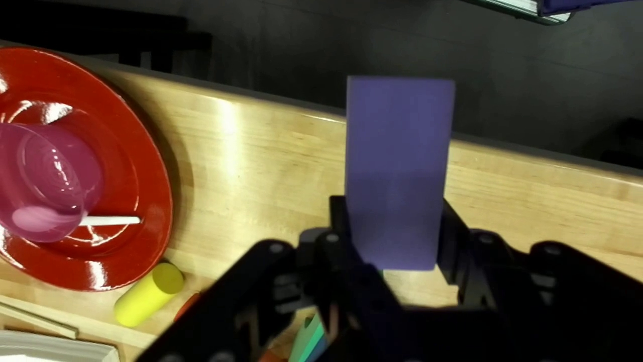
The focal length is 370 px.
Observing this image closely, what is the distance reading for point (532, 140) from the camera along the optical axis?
4.209 feet

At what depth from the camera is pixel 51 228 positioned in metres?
0.373

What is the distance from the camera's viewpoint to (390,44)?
4.096 ft

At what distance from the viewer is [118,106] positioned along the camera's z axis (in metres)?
0.331

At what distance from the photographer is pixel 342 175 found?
34.5 centimetres

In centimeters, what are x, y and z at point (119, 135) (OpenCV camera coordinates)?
(-19.4, -4.4, 35.4)

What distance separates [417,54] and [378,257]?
1.229 m

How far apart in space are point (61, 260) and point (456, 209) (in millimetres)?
425

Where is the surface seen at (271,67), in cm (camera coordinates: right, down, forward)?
(-18.6, -41.6, 134.4)

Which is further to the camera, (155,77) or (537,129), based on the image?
(537,129)

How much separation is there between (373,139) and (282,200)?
0.780 feet

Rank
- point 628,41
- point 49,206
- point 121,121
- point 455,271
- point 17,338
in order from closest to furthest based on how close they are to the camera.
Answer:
point 455,271, point 121,121, point 49,206, point 17,338, point 628,41

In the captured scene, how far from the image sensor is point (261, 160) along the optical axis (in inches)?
13.83

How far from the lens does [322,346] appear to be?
0.320m

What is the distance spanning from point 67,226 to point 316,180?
9.95 inches

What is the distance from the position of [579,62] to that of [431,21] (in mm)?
492

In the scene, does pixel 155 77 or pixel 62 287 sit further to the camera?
pixel 62 287

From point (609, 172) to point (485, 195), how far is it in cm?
10.1

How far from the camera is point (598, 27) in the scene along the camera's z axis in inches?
45.15

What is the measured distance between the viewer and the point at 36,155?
375 millimetres

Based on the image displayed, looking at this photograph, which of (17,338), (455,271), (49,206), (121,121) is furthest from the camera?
(17,338)

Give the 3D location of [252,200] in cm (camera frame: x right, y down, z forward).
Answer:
(-6.9, 2.0, 36.8)
